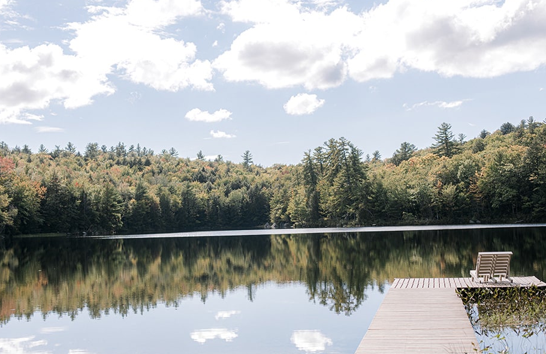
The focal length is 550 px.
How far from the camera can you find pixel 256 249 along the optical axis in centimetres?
4236

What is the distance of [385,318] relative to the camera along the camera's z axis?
12.0 m

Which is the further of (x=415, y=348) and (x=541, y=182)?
(x=541, y=182)

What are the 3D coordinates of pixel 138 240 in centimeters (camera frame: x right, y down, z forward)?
(-1600, 758, 6510)

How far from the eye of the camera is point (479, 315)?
43.5ft

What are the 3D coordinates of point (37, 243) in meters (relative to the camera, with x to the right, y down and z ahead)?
(-27.01, 7.67, 62.71)

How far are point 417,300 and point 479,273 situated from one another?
9.68 feet

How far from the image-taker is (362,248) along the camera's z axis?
124 feet

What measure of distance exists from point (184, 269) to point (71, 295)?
8.77 m

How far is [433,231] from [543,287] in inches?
1741

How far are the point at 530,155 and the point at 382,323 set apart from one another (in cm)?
7193

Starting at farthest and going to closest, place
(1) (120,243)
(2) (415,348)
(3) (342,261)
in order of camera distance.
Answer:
(1) (120,243) → (3) (342,261) → (2) (415,348)

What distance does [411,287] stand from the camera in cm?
1597

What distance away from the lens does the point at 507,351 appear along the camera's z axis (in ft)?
29.1

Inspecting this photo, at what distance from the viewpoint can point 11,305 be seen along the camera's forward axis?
1834 cm

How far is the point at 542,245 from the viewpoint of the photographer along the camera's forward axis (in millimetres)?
31909

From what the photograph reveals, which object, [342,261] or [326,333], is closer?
[326,333]

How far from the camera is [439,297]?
14.0 meters

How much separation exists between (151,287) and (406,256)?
1439cm

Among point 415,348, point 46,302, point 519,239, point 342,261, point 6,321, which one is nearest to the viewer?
point 415,348

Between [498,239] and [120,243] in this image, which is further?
[120,243]

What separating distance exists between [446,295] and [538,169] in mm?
67167

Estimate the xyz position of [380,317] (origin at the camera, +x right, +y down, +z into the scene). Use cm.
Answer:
(235, 306, 1204)
